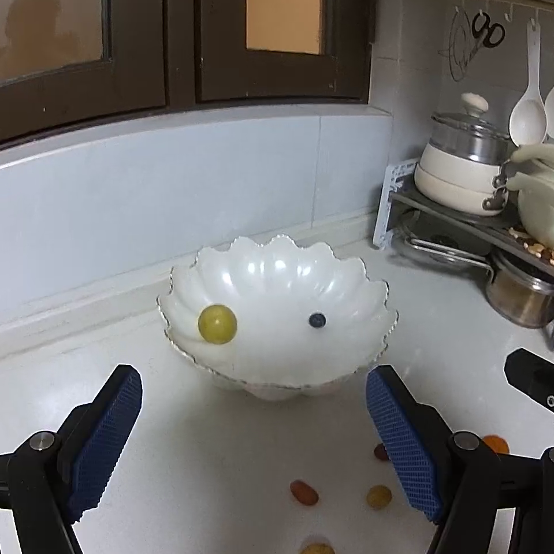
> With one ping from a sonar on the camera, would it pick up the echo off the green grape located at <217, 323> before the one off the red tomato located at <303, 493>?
no
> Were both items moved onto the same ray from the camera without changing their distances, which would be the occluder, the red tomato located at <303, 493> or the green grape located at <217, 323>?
the red tomato
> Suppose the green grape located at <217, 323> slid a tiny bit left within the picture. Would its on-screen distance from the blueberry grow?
yes
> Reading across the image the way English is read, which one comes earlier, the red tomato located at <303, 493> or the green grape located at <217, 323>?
the green grape
